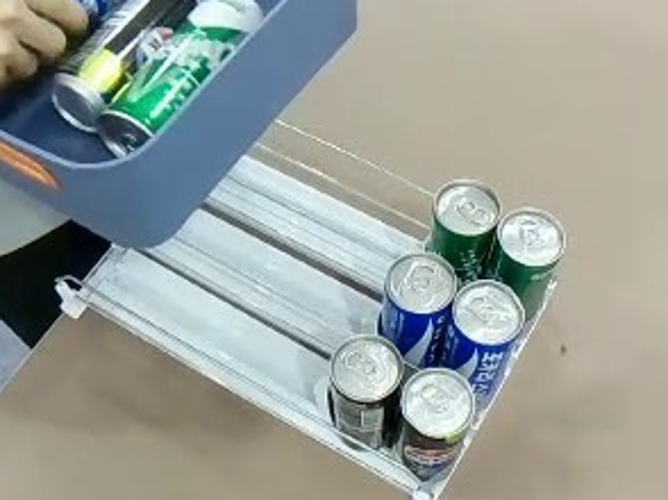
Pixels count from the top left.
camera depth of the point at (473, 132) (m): 0.836
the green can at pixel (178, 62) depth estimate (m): 0.509
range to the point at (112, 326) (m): 0.723
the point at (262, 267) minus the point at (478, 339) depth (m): 0.191
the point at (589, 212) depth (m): 0.785
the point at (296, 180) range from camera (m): 0.799
